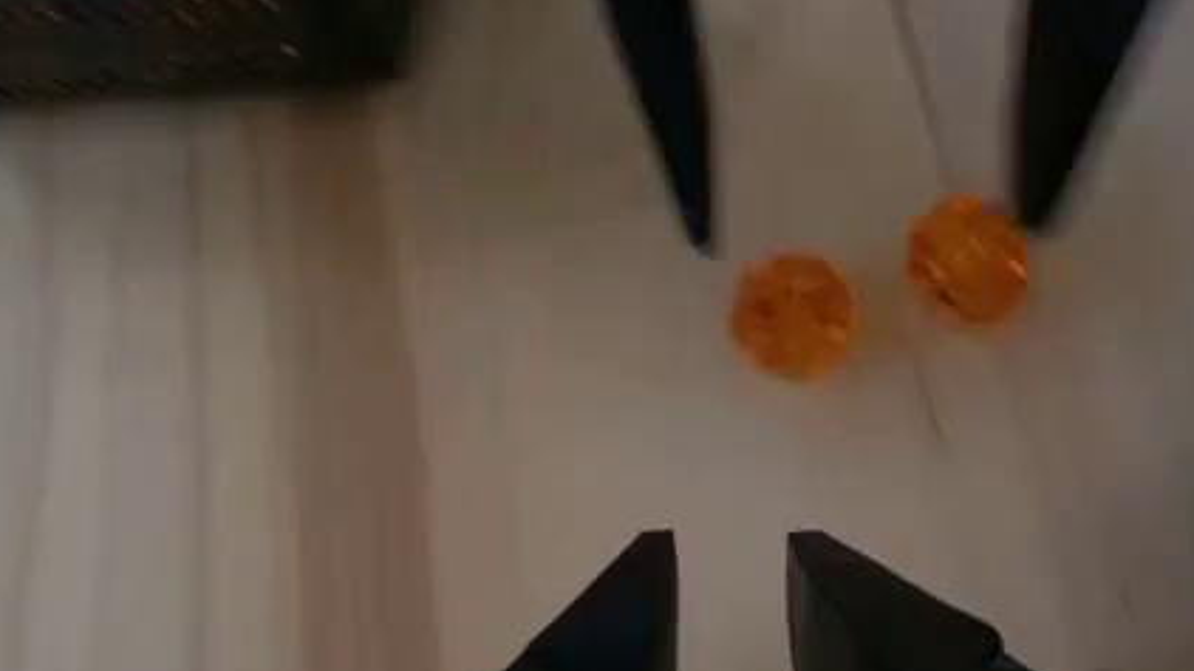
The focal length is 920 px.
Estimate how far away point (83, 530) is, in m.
0.190
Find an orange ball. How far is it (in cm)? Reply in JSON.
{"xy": [969, 247], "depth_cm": 16.1}
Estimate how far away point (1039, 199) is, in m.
0.123
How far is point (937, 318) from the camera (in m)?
0.170
